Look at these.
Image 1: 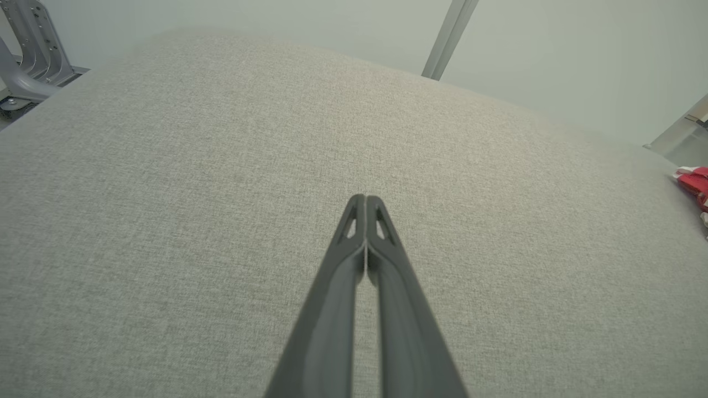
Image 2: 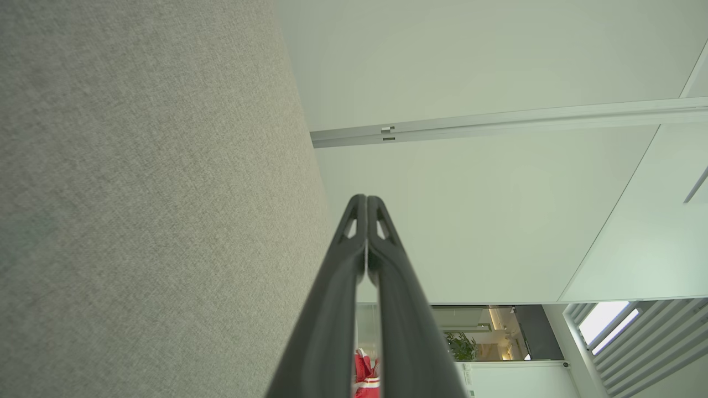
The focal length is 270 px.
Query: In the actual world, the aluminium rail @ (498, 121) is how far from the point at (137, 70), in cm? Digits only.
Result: 75.1
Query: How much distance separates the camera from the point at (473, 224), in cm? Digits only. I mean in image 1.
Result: 22.8
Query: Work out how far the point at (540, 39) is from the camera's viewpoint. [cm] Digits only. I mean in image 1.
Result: 68.6
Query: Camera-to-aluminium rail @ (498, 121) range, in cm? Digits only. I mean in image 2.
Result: 69.9
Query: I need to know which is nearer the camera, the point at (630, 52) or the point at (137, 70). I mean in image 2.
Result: point at (137, 70)
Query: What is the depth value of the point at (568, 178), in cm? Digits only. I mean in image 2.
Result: 79.5
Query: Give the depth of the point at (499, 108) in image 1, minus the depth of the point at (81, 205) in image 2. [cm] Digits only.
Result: 30.5
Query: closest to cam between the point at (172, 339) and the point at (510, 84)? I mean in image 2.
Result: point at (172, 339)
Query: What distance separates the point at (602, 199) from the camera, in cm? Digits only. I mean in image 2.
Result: 82.8
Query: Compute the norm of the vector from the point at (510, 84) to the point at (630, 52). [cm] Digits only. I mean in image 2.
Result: 27.9
